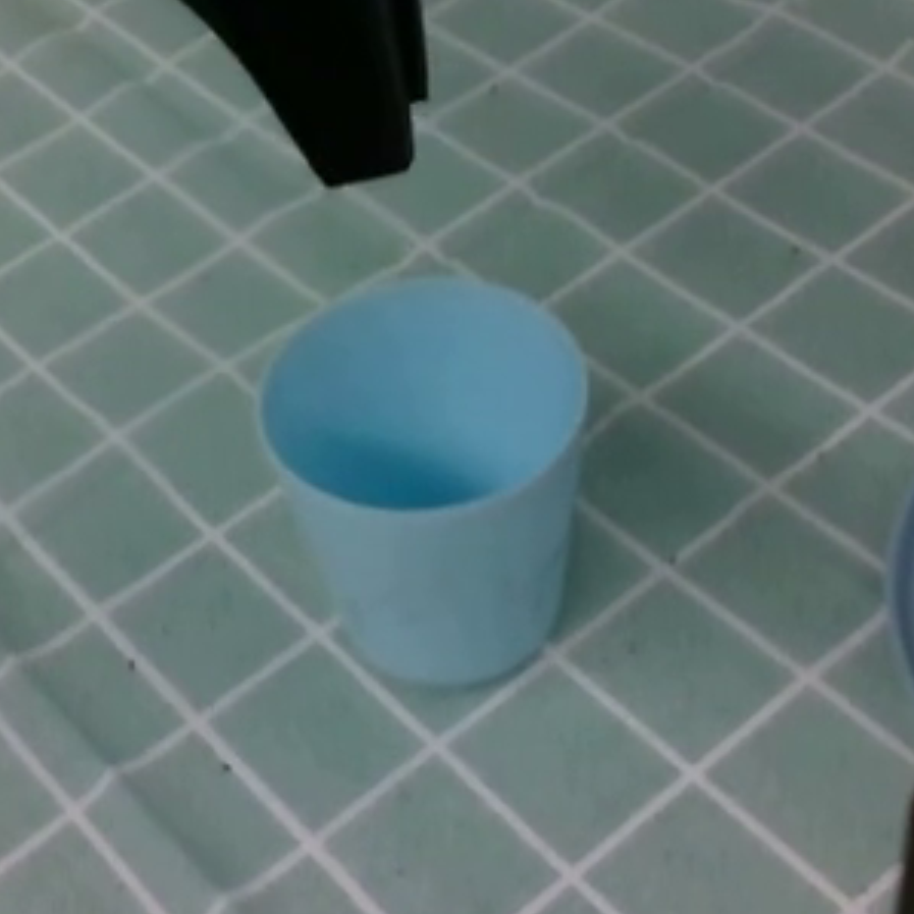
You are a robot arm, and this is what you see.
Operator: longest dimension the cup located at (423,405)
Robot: 10.2 cm.
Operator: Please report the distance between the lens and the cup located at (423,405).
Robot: 46.9 cm.
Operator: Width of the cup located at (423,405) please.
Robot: 6.7 cm.
